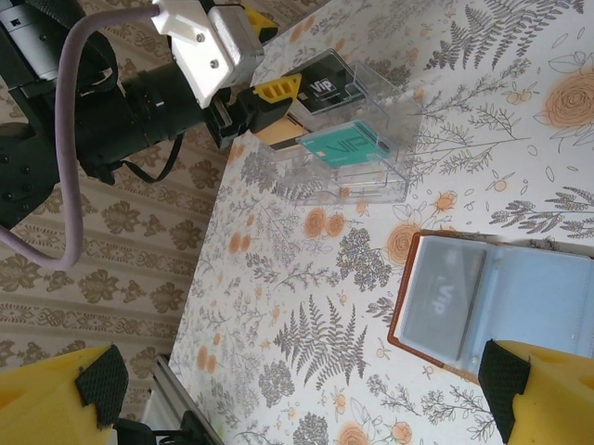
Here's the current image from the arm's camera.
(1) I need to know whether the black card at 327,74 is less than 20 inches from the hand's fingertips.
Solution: Yes.
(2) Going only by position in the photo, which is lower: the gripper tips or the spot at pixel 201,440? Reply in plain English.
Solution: In the photo, the spot at pixel 201,440 appears lower than the gripper tips.
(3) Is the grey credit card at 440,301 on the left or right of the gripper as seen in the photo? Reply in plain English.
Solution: Looks like right.
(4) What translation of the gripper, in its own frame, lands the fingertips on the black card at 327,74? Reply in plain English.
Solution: Shift 1.1 inches right, 2.1 inches up and 11.7 inches forward.
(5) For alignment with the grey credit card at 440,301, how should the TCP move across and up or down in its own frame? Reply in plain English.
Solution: You'd move 4.4 inches right and 4.3 inches down.
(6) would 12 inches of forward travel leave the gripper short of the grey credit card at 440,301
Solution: No.
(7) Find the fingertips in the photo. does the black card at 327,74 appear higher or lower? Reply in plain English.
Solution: The black card at 327,74 is higher in the photo.
